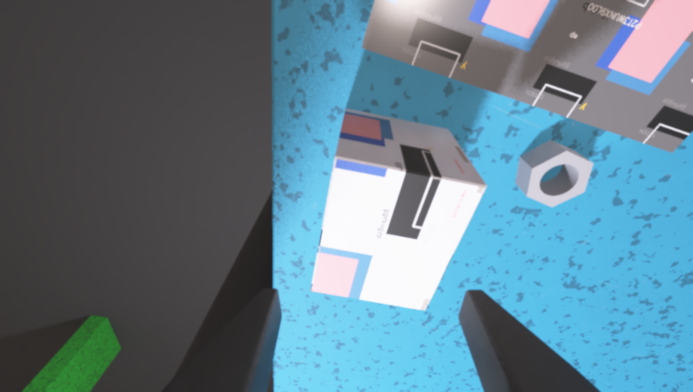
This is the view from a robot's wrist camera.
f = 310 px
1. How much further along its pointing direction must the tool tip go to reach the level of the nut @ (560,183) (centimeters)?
around 8.5 cm
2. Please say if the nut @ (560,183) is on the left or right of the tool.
right
